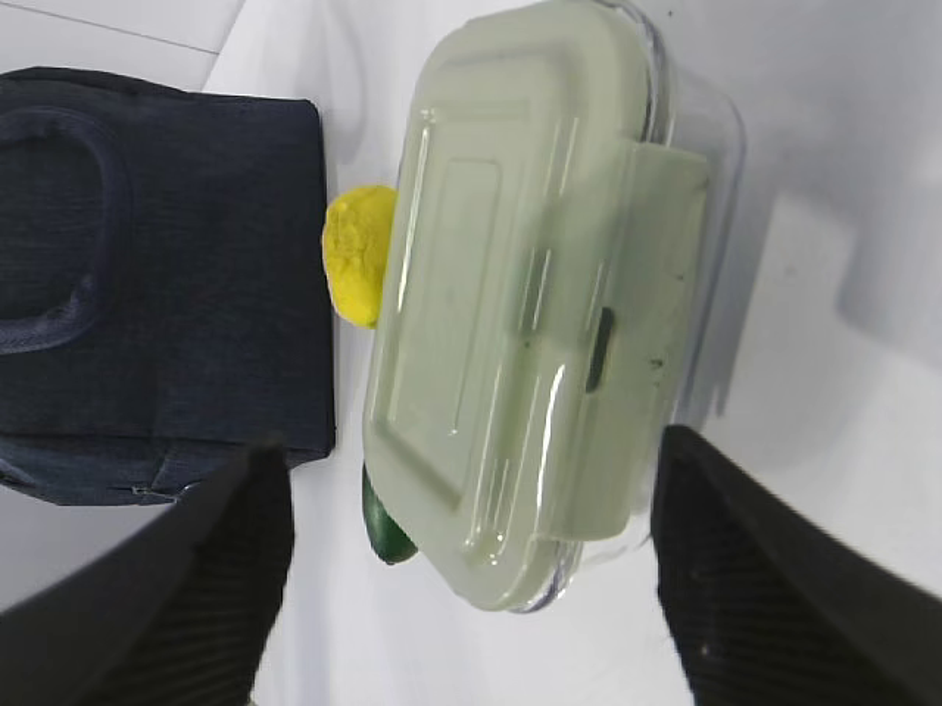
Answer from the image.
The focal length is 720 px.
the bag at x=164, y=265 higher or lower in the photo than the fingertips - higher
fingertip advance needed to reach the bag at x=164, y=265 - 10 inches
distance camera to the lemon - 12 inches
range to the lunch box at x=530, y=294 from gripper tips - 2 inches
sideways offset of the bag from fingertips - 6 inches to the left
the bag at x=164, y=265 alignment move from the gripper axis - 6 inches to the left, then 2 inches down
